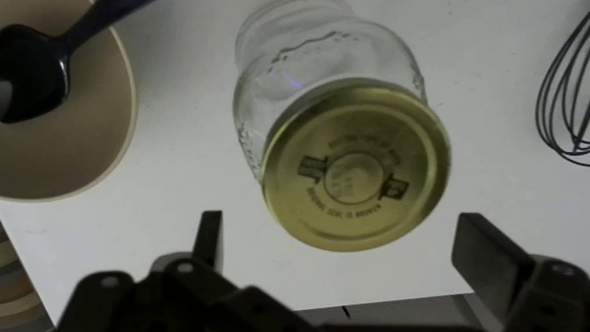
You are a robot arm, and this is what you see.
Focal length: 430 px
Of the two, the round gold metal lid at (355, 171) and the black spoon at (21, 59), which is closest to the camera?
The round gold metal lid
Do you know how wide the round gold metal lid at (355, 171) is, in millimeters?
63mm
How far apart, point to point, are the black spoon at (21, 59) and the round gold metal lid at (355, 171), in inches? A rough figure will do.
8in
